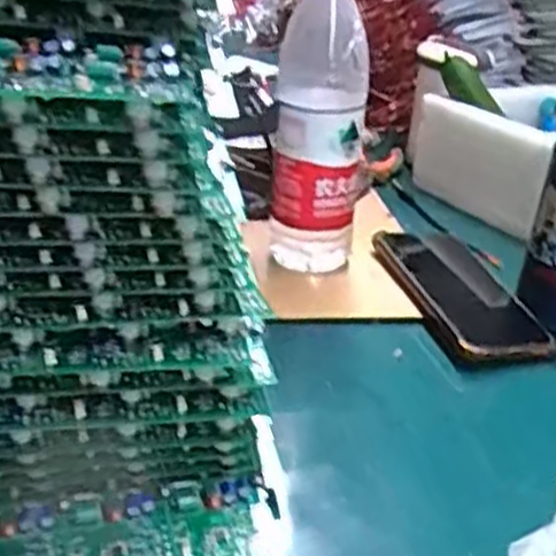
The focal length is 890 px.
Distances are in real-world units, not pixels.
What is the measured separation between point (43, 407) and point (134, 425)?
0.136 ft

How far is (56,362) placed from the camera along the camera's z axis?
15.48 inches

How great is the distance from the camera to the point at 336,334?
0.604 meters

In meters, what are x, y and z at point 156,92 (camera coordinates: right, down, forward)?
(-0.050, -0.077, 0.372)

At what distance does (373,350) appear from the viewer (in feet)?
1.926

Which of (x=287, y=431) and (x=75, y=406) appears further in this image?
(x=287, y=431)

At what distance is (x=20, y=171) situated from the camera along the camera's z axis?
360 mm

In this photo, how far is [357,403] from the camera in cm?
54.2

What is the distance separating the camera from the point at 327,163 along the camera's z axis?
0.629 m

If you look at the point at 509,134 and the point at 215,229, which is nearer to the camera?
the point at 215,229

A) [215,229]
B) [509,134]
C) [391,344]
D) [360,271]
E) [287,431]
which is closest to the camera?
[215,229]

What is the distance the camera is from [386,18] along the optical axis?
1011 mm

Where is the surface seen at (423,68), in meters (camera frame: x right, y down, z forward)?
(0.151, -0.218, 0.918)

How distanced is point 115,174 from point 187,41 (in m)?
0.120

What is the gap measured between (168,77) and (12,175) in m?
0.075

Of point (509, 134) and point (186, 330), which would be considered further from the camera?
point (509, 134)

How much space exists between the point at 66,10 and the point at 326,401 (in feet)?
0.872

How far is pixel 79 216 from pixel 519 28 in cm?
74.1

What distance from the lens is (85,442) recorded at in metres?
0.414

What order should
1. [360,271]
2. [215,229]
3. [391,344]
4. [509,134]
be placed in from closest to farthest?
[215,229]
[391,344]
[360,271]
[509,134]

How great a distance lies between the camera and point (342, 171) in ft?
2.101

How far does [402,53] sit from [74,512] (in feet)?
2.594

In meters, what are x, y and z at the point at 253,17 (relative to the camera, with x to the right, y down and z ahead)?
(-0.040, -0.433, 1.487)
